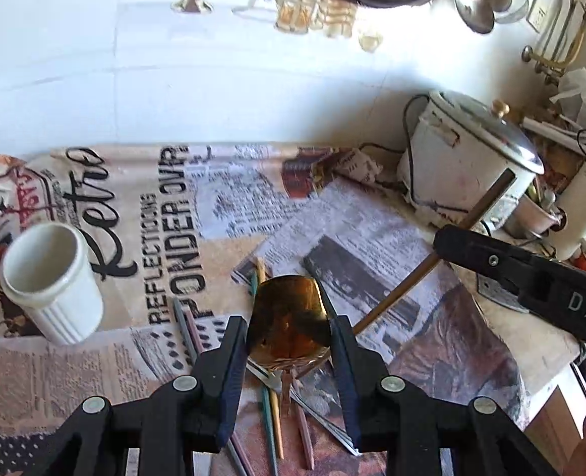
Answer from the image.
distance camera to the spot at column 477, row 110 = 42.5 cm
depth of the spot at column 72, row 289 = 20.4 cm
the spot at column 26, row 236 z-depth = 20.8 cm
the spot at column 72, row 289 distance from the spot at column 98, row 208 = 20.5 cm
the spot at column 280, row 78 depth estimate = 42.7 cm
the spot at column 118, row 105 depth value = 35.5 cm
